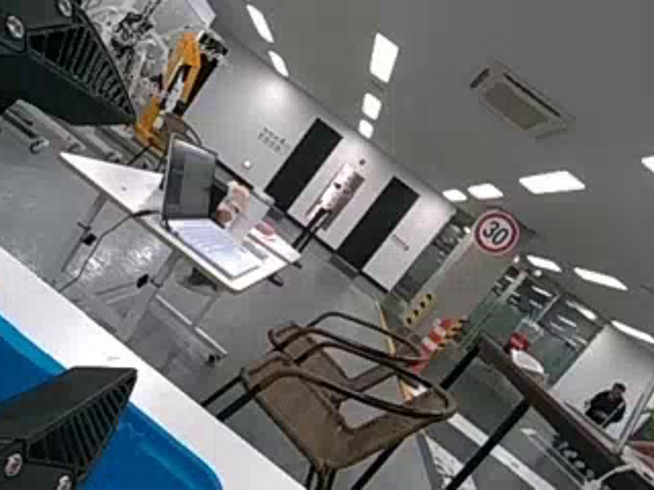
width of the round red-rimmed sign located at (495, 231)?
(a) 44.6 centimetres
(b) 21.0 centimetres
a

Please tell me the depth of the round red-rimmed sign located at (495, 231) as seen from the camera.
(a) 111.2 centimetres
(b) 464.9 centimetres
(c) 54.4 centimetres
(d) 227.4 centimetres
b

